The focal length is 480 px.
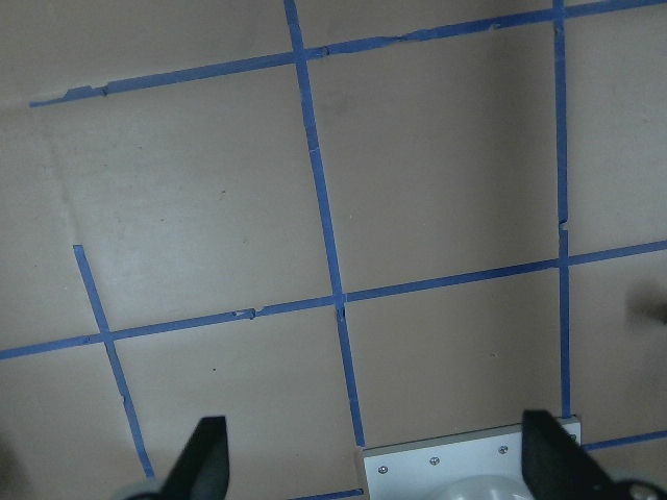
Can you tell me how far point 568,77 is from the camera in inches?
17.77

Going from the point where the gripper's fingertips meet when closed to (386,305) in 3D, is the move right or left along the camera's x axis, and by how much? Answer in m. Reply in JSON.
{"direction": "right", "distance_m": 0.041}

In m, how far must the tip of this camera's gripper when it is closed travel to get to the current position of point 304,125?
0.344

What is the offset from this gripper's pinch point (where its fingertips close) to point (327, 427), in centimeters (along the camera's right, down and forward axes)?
(-2.1, 14.4, 39.0)

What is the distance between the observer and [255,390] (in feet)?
1.744

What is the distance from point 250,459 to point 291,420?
7.1 cm

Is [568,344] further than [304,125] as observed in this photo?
Yes

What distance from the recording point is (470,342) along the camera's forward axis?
0.526 m

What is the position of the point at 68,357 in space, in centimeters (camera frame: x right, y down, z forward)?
(-28.2, 11.4, 51.0)

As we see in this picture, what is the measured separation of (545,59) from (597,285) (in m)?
0.240

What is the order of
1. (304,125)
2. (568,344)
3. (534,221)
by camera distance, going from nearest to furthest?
(304,125)
(534,221)
(568,344)

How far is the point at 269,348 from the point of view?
20.38 inches

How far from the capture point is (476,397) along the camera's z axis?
21.54 inches

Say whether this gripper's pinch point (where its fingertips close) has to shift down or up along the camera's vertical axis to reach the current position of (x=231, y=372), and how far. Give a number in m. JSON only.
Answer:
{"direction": "down", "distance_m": 0.075}

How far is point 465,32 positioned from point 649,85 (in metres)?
0.186

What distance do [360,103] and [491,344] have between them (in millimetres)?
291

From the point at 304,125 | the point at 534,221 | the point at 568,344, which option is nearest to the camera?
the point at 304,125

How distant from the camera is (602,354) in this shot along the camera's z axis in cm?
53.8

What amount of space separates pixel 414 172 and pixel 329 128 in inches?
3.61

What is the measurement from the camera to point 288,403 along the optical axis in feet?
1.766

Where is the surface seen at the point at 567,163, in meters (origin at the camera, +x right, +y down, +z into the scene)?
(0.227, -0.085, 0.475)

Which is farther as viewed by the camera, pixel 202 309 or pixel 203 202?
pixel 202 309

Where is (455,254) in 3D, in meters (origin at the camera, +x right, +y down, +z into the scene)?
(0.123, 0.005, 0.497)

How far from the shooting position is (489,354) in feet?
1.747

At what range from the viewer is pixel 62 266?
0.482 meters

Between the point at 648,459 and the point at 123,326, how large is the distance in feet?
2.068

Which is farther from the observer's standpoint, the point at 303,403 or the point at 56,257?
the point at 303,403
